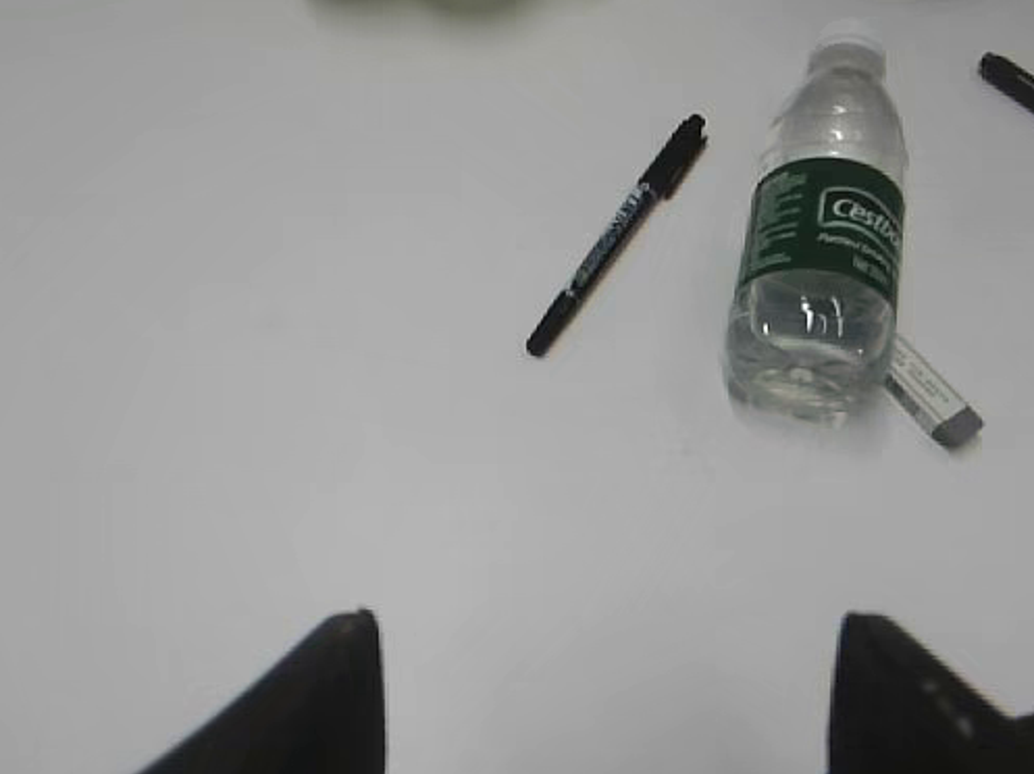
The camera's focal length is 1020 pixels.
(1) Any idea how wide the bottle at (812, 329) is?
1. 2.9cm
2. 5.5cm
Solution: 2
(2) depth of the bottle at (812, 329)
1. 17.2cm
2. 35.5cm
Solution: 2
